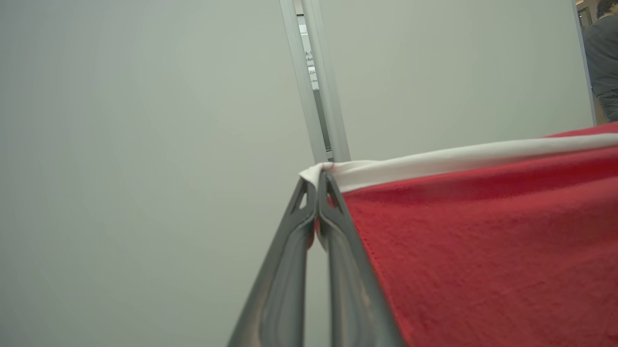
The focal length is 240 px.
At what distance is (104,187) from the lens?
40.9 centimetres

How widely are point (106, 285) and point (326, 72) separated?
60.0 cm

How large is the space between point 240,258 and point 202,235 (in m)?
0.086

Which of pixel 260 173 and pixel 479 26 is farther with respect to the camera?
pixel 479 26

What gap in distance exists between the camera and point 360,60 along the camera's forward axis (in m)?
0.517

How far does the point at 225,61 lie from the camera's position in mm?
456

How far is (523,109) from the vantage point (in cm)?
60.4

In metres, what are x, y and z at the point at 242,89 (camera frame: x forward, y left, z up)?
(0.463, 0.130, 0.153)

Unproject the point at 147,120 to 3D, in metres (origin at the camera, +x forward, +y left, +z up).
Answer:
(0.423, 0.296, 0.084)

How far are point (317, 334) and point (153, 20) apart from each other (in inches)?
27.98

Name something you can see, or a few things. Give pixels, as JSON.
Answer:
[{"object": "white band", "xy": [458, 157]}]

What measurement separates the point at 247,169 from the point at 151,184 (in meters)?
0.176

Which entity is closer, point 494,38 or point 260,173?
point 260,173

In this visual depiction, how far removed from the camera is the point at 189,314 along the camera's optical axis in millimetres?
446

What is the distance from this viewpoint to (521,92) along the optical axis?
602 mm

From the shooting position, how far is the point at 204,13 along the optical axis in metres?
0.447

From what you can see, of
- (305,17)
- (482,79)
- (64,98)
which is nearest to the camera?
(64,98)

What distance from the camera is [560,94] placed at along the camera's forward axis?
24.49 inches
